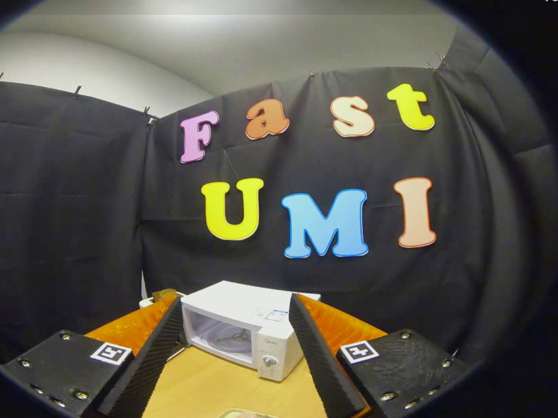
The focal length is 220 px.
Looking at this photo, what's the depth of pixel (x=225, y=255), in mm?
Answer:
I'd estimate 976 millimetres.
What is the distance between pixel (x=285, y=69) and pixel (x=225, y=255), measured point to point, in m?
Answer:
Roughly 2.656 metres.
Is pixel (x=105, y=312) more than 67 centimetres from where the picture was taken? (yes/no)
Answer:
Yes
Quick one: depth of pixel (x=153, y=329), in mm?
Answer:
Around 84 millimetres.
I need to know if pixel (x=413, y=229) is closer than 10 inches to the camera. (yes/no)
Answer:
No
